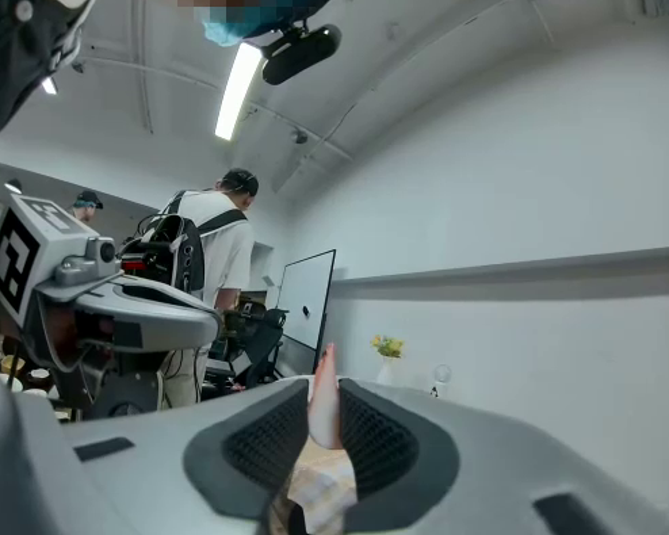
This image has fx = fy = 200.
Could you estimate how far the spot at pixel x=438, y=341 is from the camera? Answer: Roughly 113 cm from the viewpoint.
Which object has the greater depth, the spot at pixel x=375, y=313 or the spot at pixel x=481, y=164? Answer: Farther: the spot at pixel x=375, y=313
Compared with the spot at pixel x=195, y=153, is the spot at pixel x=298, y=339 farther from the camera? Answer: no
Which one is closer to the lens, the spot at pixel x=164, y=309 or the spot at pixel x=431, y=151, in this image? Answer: the spot at pixel x=164, y=309
